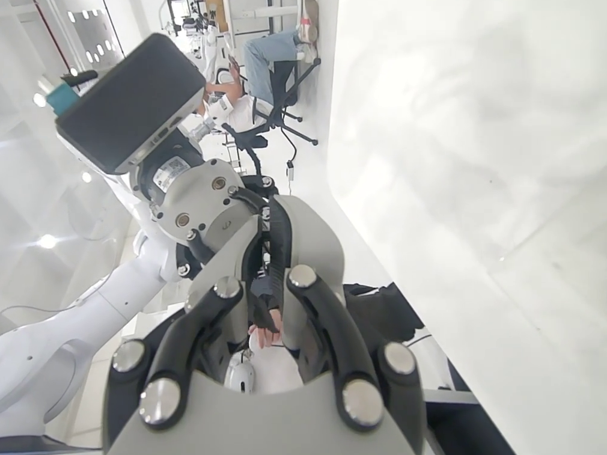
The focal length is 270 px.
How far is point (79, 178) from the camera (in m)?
5.54
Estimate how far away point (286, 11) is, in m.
2.33
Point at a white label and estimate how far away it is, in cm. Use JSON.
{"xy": [175, 166], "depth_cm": 20.5}
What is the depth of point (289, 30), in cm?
209.9
